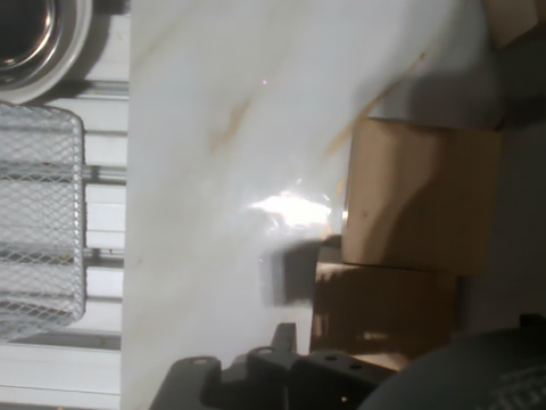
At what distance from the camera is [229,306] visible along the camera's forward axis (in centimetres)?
28.1

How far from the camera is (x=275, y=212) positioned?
0.274m

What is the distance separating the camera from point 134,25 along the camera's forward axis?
0.278 meters

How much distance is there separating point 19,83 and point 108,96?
4.1 cm

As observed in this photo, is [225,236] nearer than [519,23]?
No

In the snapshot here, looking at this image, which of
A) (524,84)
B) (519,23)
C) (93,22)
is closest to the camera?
(519,23)

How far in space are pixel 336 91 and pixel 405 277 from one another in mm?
108

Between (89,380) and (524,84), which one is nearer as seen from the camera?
(524,84)

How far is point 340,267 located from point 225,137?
0.336 ft

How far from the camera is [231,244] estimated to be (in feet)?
0.914

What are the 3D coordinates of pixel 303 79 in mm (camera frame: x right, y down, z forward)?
(16, -66, 268)

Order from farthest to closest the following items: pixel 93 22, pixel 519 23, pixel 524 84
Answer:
pixel 93 22 → pixel 524 84 → pixel 519 23

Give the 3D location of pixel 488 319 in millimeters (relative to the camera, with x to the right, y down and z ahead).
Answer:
(113, 60, 263)

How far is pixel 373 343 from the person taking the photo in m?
0.214

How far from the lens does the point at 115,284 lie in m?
0.289

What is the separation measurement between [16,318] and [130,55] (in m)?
0.156

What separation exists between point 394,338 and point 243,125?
13.3 centimetres

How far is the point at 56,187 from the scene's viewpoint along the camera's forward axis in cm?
28.9

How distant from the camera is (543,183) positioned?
0.256m

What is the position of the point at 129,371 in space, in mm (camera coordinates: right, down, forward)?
(-78, 91, 290)

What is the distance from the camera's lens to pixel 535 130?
0.836 ft

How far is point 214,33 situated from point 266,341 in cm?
16.5

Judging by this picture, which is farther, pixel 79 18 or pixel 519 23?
pixel 79 18
